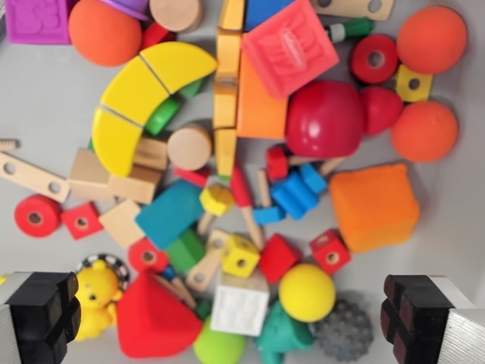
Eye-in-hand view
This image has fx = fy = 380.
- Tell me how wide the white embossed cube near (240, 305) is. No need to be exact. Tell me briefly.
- 2 in, roughly.
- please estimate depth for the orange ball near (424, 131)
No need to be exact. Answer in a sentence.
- That's 14 in.
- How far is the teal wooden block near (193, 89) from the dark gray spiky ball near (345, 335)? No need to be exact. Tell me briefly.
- Somewhere around 12 in.
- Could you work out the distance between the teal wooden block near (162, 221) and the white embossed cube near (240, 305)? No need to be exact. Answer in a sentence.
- I get 5 in.
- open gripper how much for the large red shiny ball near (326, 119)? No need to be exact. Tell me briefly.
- Maybe 3 in.
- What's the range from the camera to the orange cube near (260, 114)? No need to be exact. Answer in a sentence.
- I'd say 14 in.
